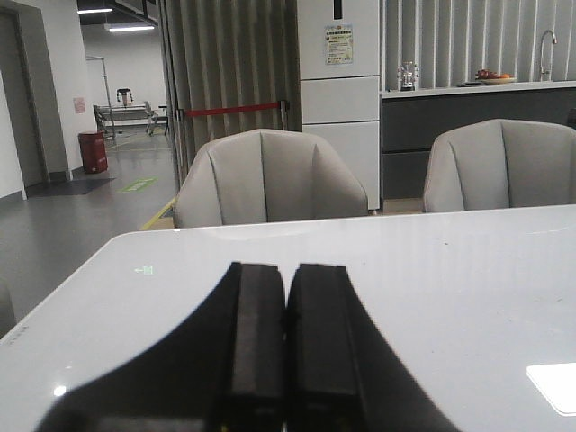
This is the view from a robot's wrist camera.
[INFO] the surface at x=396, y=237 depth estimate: 81 cm
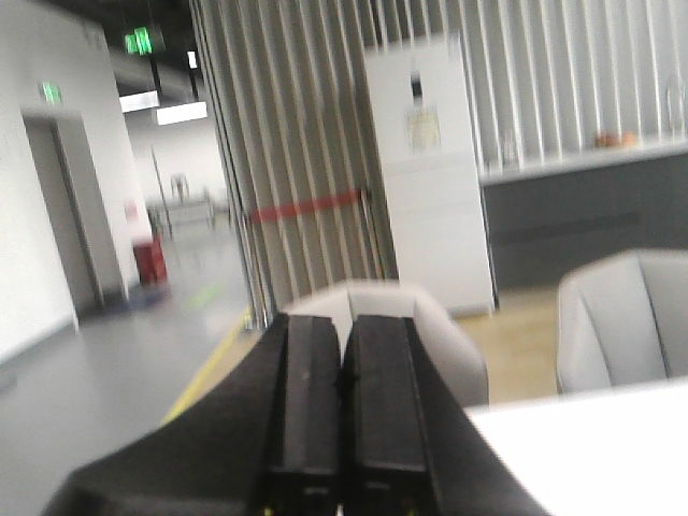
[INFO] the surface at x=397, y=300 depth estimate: 126 cm
